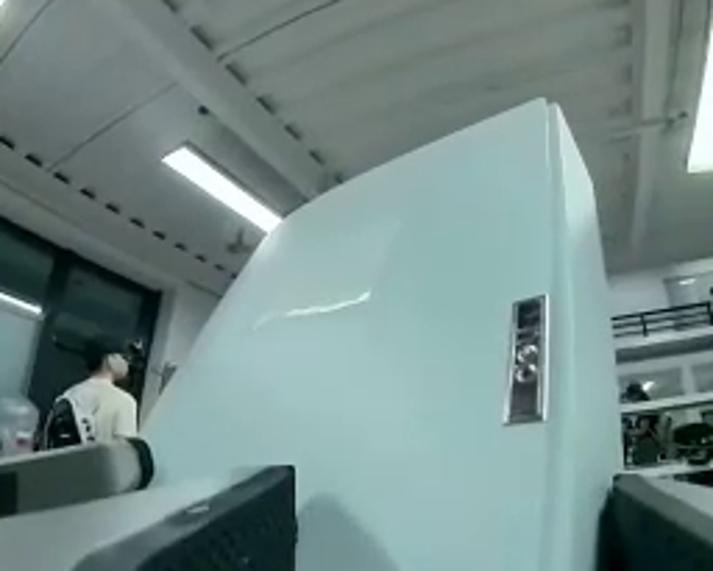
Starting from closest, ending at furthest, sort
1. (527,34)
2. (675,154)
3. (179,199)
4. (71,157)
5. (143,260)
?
(527,34) → (675,154) → (71,157) → (179,199) → (143,260)

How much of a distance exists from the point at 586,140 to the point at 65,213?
394.7 centimetres

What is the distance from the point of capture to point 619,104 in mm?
1956

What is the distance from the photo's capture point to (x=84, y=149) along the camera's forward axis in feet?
9.138

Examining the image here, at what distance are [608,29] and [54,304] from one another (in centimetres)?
457.4

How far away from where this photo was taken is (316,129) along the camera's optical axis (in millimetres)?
2479

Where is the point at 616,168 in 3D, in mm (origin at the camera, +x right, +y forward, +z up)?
(1747, 2455, 810)

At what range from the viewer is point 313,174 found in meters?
2.712

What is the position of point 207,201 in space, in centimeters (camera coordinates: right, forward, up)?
(-119.2, 334.1, 65.0)

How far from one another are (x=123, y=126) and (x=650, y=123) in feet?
10.272

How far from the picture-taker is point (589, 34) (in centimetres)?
161.0

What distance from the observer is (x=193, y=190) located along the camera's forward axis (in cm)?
321.4

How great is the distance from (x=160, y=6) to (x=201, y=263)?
2965 millimetres

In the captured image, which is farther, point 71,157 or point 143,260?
point 143,260

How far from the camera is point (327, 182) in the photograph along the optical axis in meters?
2.824

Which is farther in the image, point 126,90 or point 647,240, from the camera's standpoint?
point 647,240

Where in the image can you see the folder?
(427, 511)

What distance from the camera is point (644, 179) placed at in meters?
2.218
